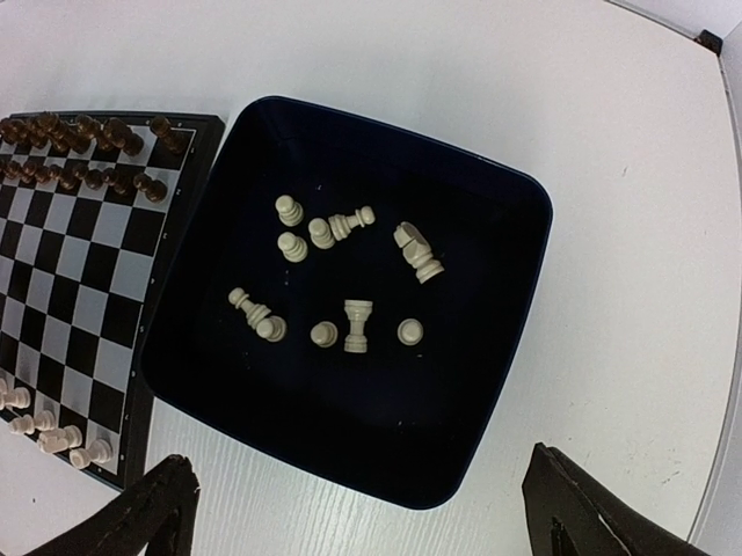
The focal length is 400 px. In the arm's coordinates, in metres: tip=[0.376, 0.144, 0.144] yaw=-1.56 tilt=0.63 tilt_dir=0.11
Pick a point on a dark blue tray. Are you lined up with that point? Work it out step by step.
Dark blue tray: pixel (387, 422)
Spot straight below the gripper: (376, 402)
Gap right in the image ≈ 0.007 m
Gap up in the image ≈ -0.013 m
Image right, in the arm's axes = (cos(yaw), sin(yaw)) = (cos(-1.56), sin(-1.56)) = (0.011, -1.000)
Image up, in the arm's axes = (-sin(yaw), cos(yaw)) = (1.000, 0.011)
Move = gap right * image right + gap up * image up = 0.007 * (0.011, -1.000) + (-0.013) * (1.000, 0.011) = (-0.013, -0.007) m
New position = tip + move = (0.376, 0.144) + (-0.013, -0.007) = (0.363, 0.137) m
Distance to move = sqrt((-0.013)^2 + (-0.007)^2) = 0.015 m
Lined up (within 0.02 m)? 0.015 < 0.02, so yes
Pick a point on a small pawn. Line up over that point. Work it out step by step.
Small pawn: pixel (292, 246)
Spot straight below the gripper: (376, 402)
Gap right in the image ≈ -0.047 m
Gap up in the image ≈ 0.093 m
Image right, in the arm's axes = (cos(yaw), sin(yaw)) = (cos(-1.56), sin(-1.56)) = (0.011, -1.000)
Image up, in the arm's axes = (-sin(yaw), cos(yaw)) = (1.000, 0.011)
Move = gap right * image right + gap up * image up = -0.047 * (0.011, -1.000) + 0.093 * (1.000, 0.011) = (0.092, 0.048) m
New position = tip + move = (0.376, 0.144) + (0.092, 0.048) = (0.468, 0.192) m
Distance to move = sqrt(0.092^2 + 0.048^2) = 0.104 m
Lined up before moving (within 0.02 m)? 0.104 >= 0.02, so no
